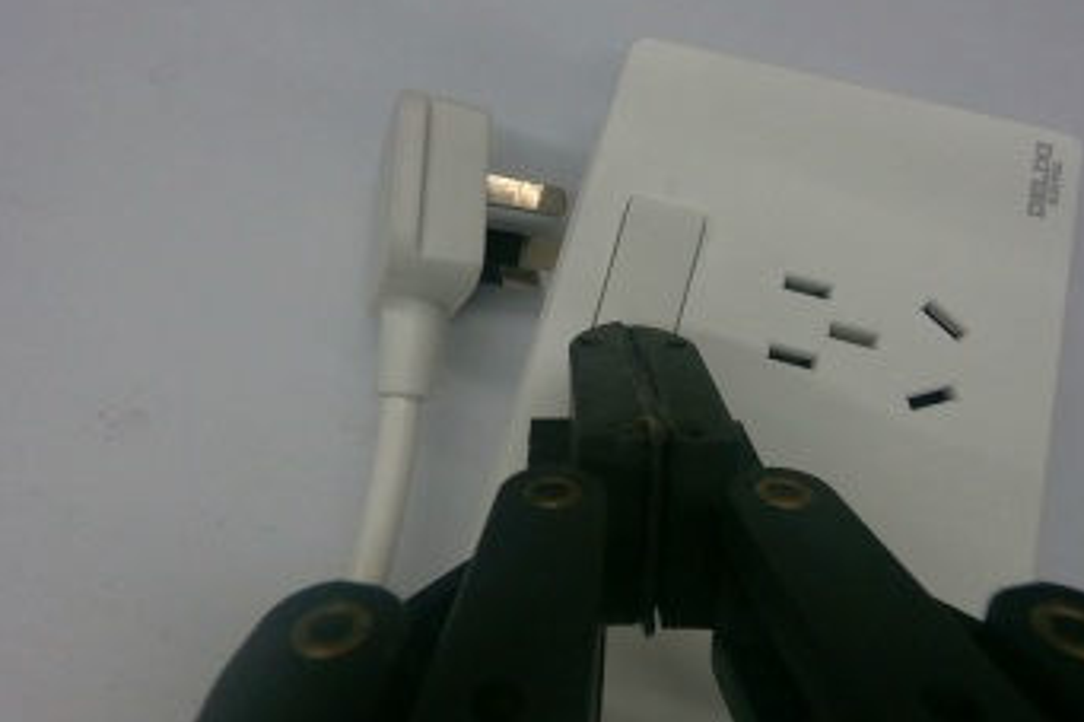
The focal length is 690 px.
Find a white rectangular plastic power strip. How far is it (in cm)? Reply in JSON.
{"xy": [824, 224], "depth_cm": 11.9}
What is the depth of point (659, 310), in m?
0.115
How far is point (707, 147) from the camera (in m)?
0.123
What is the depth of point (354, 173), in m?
0.151
